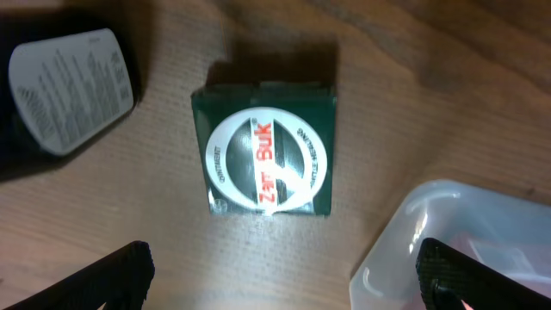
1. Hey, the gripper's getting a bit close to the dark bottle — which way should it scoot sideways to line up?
left
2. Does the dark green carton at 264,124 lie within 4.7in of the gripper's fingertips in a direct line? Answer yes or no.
yes
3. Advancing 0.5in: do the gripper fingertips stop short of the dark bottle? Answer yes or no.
yes
